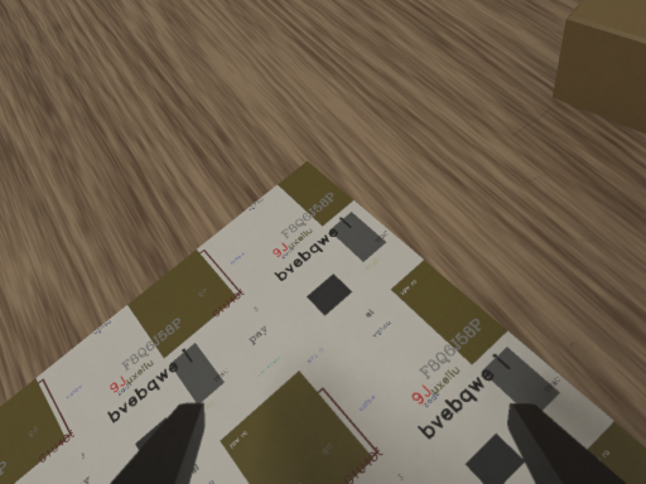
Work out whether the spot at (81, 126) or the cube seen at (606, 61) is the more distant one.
The spot at (81, 126)
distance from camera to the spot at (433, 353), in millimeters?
Around 158 mm
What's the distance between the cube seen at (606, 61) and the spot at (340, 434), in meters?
Around 0.135 m
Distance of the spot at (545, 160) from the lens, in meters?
Around 0.183 m
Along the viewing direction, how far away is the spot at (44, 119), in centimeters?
Around 25.2 cm
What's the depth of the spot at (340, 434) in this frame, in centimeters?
Around 15.3 cm
